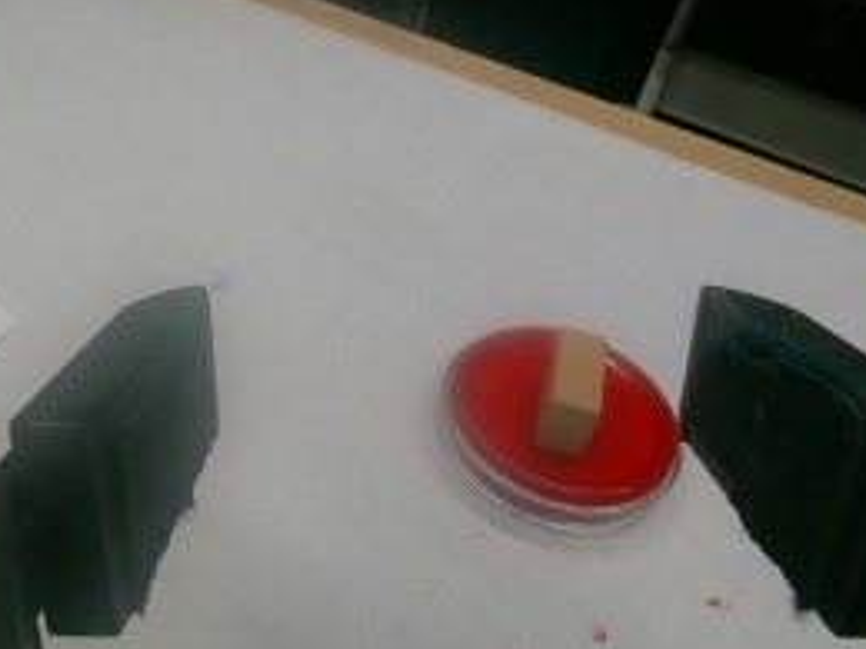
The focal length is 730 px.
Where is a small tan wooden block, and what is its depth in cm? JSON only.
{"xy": [574, 391], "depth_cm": 21.1}
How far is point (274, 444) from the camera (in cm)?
22.7
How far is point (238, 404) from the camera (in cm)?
23.7
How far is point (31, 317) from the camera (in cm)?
25.2
